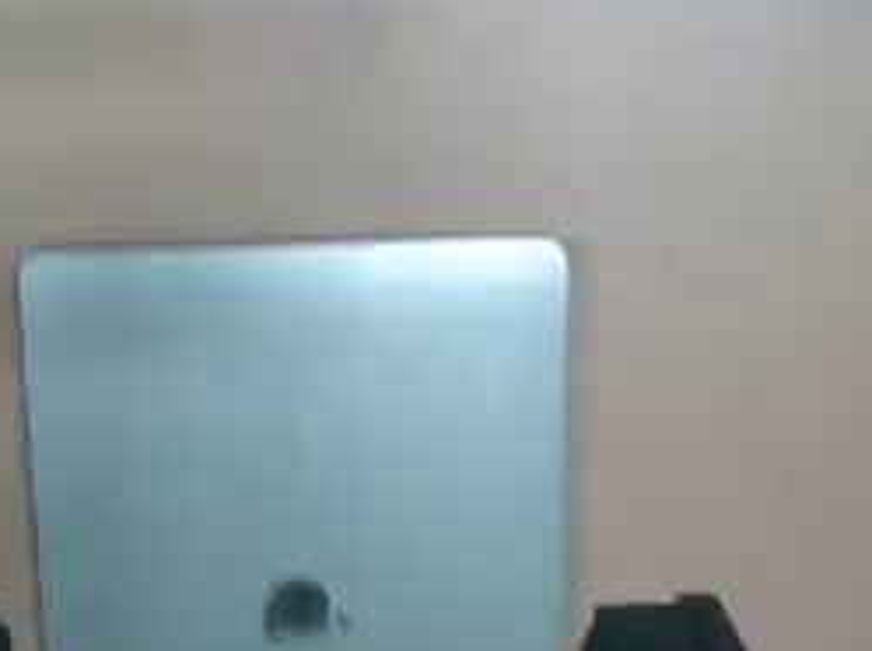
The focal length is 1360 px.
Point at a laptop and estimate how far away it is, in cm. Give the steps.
Pixel: (299, 449)
Endpoints: (42, 592), (567, 576)
Span in pixels = √((567 − 42)² + (592 − 576)²) = 525 px
True span ≈ 21.4 cm
Depth = focal length × true span ÷ span in pixels = 1360 × 21.4 ÷ 525 = 55.4 cm
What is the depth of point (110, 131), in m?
0.516
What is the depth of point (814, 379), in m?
0.552
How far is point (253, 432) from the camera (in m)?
0.539
